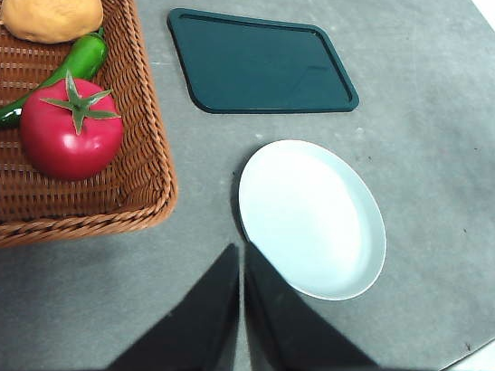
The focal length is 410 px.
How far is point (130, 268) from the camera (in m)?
0.36
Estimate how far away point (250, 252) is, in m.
0.12
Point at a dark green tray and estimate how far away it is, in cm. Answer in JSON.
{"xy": [258, 61], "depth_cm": 57.1}
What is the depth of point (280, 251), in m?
0.43
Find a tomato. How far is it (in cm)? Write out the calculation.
Position in the image: (71, 130)
Endpoints: (26, 155), (115, 104)
Span in the image = √((115 - 26)² + (155 - 104)²) = 103 px
Actual span ≈ 7.9 cm
Depth = focal length · actual span / span in the image = 410 · 7.9 / 103 = 31.4 cm
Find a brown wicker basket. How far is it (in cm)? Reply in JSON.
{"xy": [149, 166], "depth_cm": 35.8}
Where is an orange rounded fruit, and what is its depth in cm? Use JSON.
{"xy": [51, 6], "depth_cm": 37.8}
